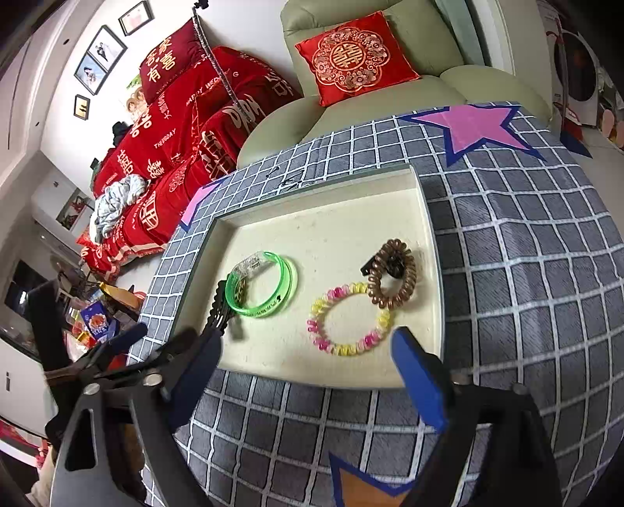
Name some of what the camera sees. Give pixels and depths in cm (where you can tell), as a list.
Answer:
- pink-and-yellow bead bracelet (349, 320)
- black wavy hair clip (217, 312): 26.2 cm
- cream tray (324, 218): 28.2 cm
- green bangle (263, 287)
- brown coil hair tie (392, 275)

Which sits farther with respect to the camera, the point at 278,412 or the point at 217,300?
the point at 217,300

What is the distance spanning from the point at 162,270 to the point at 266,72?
138.8 centimetres

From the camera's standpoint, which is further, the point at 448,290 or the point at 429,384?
the point at 448,290

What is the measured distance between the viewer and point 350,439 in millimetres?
149

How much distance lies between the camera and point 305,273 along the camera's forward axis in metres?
0.252

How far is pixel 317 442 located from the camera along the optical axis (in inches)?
6.22

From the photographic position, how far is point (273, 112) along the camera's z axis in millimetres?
784

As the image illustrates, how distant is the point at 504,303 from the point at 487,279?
27mm

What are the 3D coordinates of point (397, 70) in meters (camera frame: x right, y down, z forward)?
(0.333, -0.705, 0.599)

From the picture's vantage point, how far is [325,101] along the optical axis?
0.786m

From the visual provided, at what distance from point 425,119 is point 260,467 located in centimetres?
50.7

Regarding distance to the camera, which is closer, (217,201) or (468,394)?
(468,394)

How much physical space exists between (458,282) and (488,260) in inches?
1.46

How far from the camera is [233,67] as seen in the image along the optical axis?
1.014 meters

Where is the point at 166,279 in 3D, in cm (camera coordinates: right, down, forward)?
(-27.0, 2.4, 41.0)

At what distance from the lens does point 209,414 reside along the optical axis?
0.215 m

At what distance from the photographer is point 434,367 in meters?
0.077
